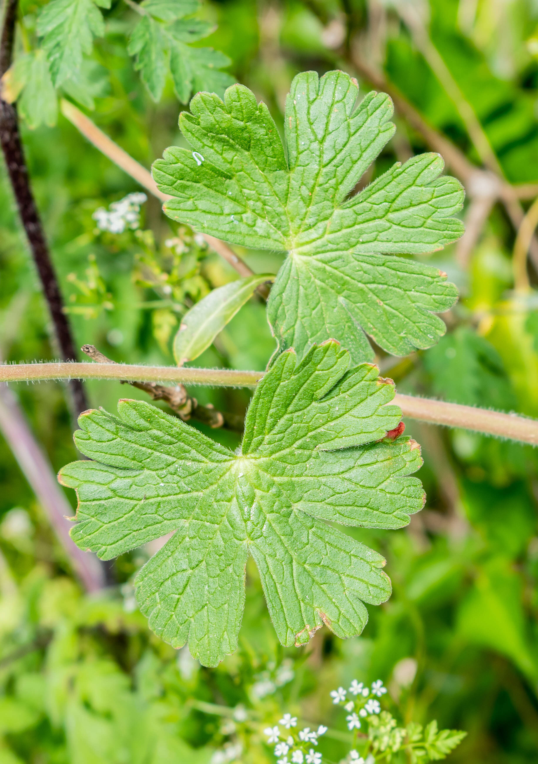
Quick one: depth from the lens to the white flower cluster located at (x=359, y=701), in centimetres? That's 15.1 centimetres.
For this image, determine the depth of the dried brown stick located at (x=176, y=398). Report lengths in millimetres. Roughly 151 millimetres.
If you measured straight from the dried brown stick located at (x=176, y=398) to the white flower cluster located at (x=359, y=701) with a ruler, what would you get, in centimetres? Close to 6.6 centimetres.
